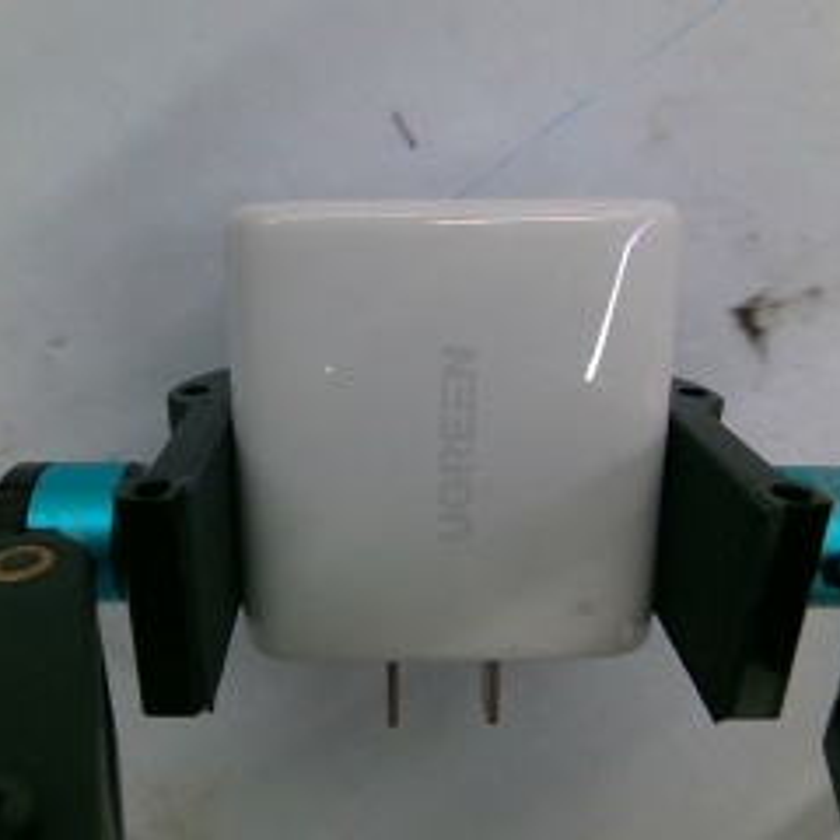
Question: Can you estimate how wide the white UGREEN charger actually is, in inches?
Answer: roughly 1.8 in

